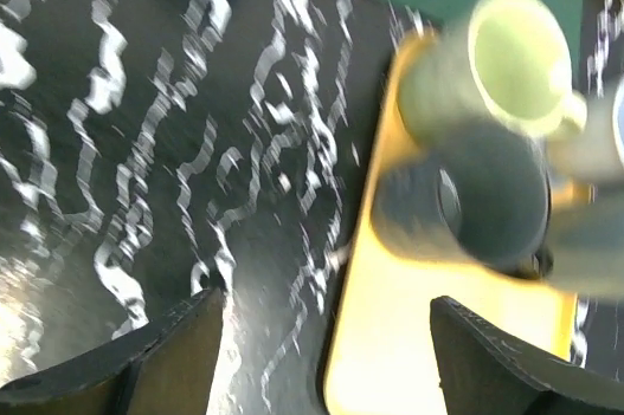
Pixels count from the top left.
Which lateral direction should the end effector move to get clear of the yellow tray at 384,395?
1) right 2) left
2
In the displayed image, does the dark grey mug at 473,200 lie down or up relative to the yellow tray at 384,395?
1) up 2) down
1
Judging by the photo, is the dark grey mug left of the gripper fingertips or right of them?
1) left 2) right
2
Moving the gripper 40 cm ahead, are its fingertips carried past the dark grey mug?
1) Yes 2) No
1
